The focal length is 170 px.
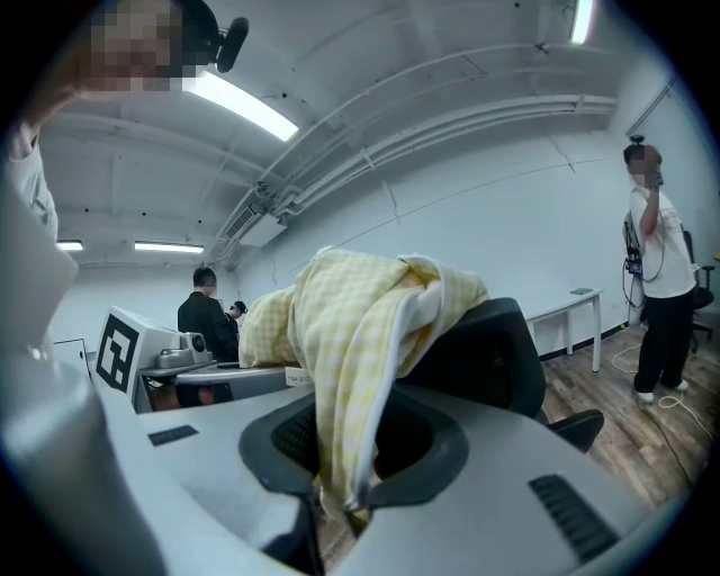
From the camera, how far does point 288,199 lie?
1.974m

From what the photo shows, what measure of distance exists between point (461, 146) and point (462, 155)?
143 mm

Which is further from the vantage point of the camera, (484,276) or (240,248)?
(240,248)

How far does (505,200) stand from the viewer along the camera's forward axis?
4.417 ft

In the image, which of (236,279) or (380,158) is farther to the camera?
(236,279)

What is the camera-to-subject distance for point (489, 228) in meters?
1.465

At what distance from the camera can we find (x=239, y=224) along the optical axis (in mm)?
2145

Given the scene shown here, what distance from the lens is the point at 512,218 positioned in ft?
4.388

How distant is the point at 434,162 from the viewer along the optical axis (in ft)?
5.409

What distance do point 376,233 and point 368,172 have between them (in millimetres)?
908

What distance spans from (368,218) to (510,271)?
1.755m

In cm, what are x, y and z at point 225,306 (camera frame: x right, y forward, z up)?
(-321.9, 342.1, -32.7)

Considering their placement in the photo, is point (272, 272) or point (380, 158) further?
point (272, 272)

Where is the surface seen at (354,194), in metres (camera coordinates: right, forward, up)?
(-0.078, 2.157, 1.372)

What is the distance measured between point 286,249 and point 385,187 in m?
1.950

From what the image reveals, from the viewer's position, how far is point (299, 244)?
267.2 cm

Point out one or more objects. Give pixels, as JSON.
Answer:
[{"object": "garment", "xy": [349, 338]}]

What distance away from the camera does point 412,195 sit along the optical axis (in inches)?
71.58
